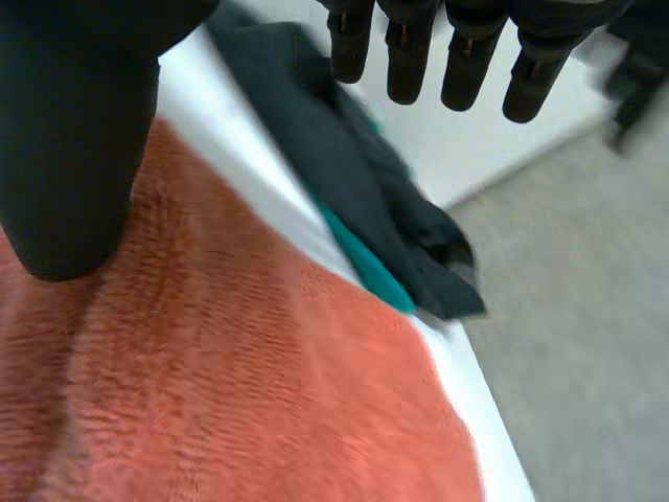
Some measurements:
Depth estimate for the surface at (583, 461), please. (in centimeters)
Close to 56.0 cm.

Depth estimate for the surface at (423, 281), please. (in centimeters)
Close to 50.0 cm.

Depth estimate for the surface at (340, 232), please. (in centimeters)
Close to 40.8 cm.

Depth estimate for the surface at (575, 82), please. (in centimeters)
Close to 73.2 cm.

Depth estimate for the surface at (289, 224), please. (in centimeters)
Close to 35.0 cm.

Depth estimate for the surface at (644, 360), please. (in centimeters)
Close to 57.3 cm.

